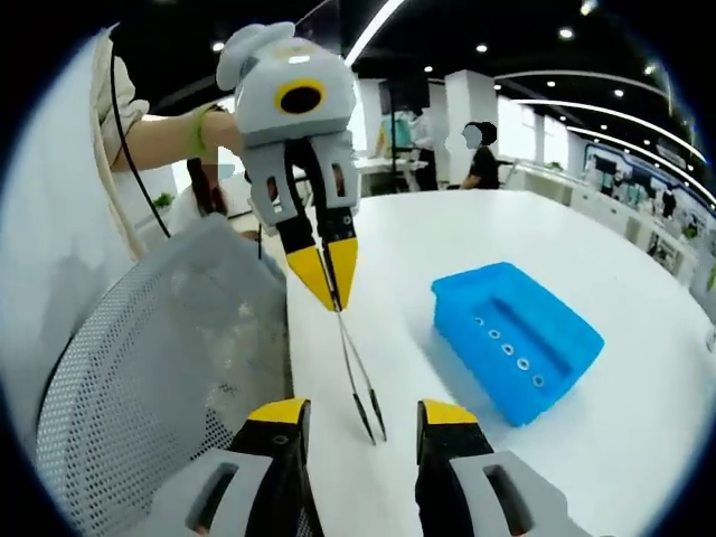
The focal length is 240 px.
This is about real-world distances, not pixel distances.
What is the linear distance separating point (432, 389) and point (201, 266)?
0.274m

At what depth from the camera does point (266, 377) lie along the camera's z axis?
236mm

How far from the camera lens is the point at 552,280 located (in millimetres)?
304

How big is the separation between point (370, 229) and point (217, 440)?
1.571ft

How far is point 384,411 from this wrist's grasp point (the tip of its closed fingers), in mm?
71

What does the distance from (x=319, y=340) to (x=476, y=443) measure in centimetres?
21.2

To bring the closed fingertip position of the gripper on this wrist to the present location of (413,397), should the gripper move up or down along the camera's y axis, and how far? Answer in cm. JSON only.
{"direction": "down", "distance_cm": 3.6}

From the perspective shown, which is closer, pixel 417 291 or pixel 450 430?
pixel 450 430

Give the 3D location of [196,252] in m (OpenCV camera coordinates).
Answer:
(-0.189, -0.039, 0.222)

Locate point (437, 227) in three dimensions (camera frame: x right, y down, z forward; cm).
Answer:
(17.5, -13.3, 50.8)

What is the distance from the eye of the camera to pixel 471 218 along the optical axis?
55.4 centimetres

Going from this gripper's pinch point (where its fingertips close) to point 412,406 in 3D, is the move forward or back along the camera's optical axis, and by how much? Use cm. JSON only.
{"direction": "forward", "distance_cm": 5.4}

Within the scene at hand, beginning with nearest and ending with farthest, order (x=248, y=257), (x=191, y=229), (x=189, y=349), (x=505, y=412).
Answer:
(x=505, y=412) < (x=189, y=349) < (x=191, y=229) < (x=248, y=257)

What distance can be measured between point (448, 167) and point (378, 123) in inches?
63.73

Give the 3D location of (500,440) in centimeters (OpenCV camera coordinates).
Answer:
(11.3, 12.5, 13.6)

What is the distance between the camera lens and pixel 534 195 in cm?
87.2

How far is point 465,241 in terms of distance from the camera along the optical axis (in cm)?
44.0

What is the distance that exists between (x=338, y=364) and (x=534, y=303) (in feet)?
0.749

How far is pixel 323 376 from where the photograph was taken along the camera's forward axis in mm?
214

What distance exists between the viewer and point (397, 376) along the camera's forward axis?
0.682 feet

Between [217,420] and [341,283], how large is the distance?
0.165m

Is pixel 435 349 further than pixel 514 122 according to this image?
No

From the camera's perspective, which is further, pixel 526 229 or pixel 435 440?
pixel 526 229

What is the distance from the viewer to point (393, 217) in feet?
1.919

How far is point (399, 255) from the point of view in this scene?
1.332 feet

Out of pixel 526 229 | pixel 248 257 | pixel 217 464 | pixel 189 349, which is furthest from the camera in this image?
pixel 526 229

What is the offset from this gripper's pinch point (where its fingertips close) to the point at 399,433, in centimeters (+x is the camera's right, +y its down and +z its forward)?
(2.7, 5.5, 3.5)
